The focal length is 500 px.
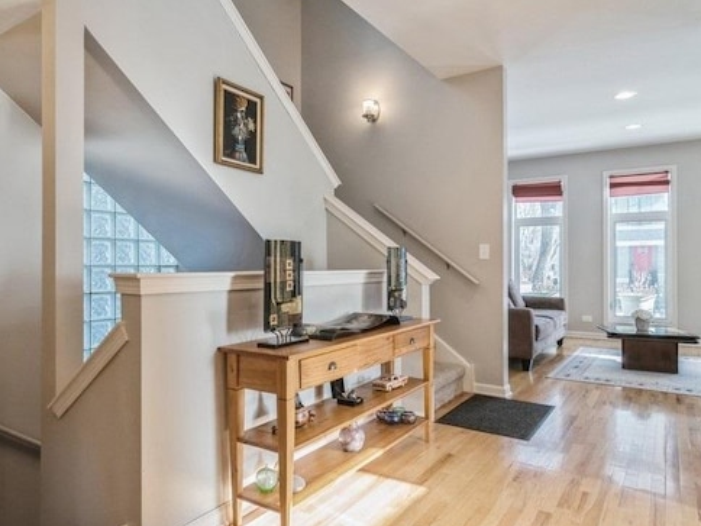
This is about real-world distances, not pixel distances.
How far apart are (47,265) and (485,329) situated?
3.13 metres

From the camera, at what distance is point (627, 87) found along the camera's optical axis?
466cm

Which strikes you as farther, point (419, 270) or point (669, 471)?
point (419, 270)

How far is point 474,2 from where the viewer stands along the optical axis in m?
3.06

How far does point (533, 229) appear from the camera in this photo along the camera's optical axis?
7557 millimetres

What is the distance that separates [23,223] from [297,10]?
332 centimetres

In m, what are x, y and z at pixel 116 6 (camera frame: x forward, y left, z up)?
(2.42, 1.15, 1.26)

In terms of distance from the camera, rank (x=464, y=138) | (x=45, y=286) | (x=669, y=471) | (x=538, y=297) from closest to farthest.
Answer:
(x=45, y=286) < (x=669, y=471) < (x=464, y=138) < (x=538, y=297)

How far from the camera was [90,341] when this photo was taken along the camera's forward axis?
361 centimetres

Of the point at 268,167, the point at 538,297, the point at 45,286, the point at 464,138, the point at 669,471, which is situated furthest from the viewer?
the point at 538,297

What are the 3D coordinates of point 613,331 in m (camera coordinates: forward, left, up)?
(5.08, -2.53, -0.66)

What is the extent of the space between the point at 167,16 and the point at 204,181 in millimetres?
897

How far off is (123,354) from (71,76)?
132 cm

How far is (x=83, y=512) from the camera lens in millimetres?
1969

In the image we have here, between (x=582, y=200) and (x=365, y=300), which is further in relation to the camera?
(x=582, y=200)

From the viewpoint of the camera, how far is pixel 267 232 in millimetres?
3336

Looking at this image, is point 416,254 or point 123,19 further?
point 416,254

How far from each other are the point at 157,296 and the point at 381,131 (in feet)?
10.5

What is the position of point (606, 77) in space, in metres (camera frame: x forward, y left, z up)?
(4.40, -2.11, 1.54)

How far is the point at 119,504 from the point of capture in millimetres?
1810

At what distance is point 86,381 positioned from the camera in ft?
6.30

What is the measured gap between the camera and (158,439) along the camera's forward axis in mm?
1784

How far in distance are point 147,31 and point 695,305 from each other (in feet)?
22.4
